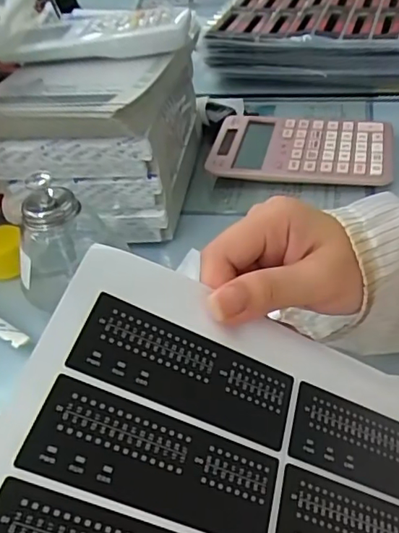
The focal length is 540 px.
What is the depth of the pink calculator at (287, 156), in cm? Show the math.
Endpoints: (210, 147), (393, 156)
True size ≈ 18.5 cm
Apparent size = √((393 − 210)² + (156 − 147)²) = 183 px
Distance = focal length × true size ÷ apparent size = 540 × 18.5 ÷ 183 = 54.6 cm
